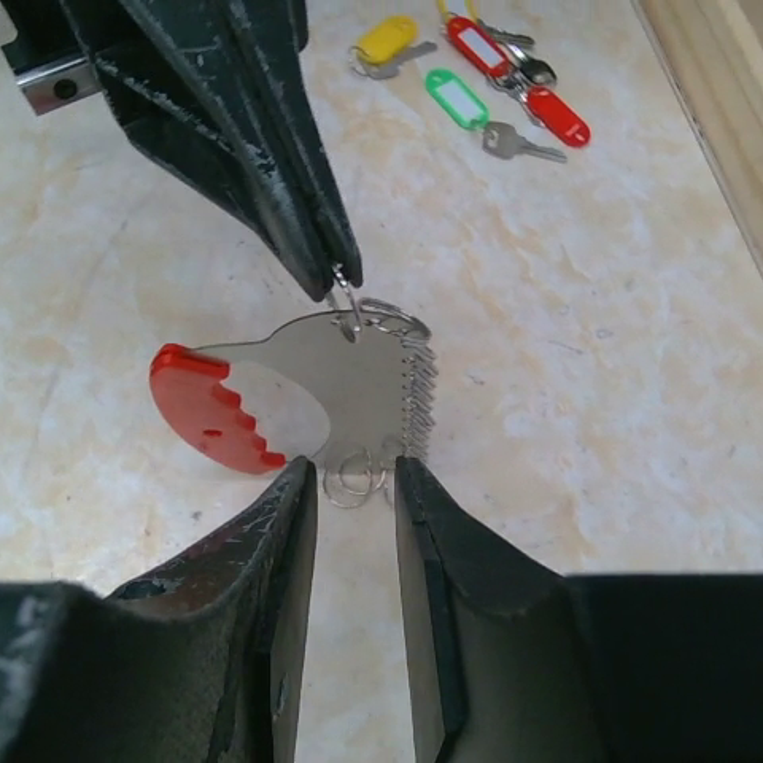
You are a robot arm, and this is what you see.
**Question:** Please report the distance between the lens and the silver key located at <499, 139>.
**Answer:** The silver key located at <499, 139> sits about 37.1cm away.

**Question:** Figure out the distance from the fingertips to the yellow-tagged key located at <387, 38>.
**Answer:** That's about 32.6cm.

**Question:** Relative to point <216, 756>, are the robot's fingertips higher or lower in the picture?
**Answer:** The robot's fingertips are higher in the picture.

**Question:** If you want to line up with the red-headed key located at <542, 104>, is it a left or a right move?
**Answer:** Easy: right.

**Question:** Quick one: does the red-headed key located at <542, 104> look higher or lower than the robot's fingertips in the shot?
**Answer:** In the shot, the red-headed key located at <542, 104> appears higher than the robot's fingertips.

